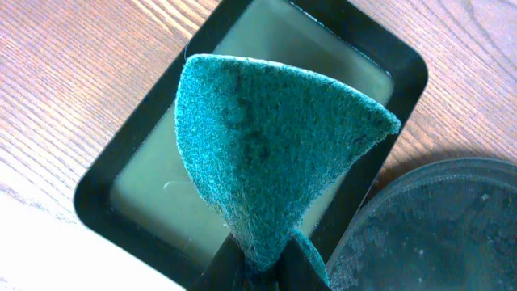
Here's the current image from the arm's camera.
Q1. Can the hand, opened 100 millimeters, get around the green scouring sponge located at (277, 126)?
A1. yes

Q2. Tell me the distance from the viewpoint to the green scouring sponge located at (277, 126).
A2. 2.7 inches

